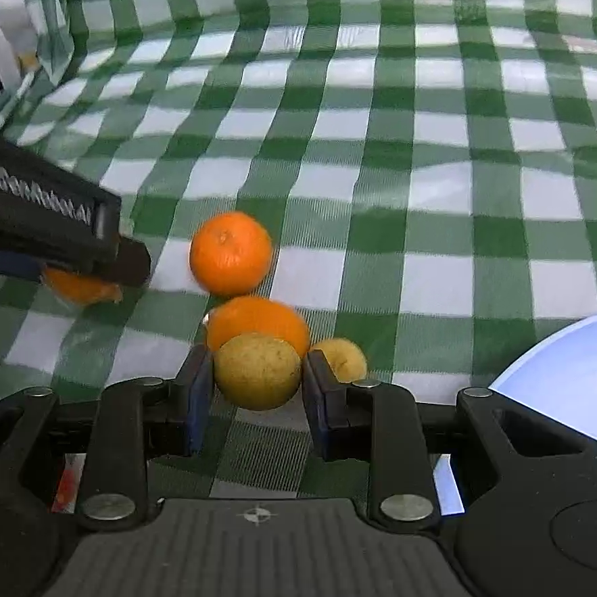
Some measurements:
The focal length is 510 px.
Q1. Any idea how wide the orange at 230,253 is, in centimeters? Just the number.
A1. 3.8

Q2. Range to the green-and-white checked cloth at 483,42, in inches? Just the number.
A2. 13.2

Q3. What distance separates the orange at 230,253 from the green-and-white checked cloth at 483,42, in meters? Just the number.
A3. 0.262

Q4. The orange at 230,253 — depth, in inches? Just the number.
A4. 8.9

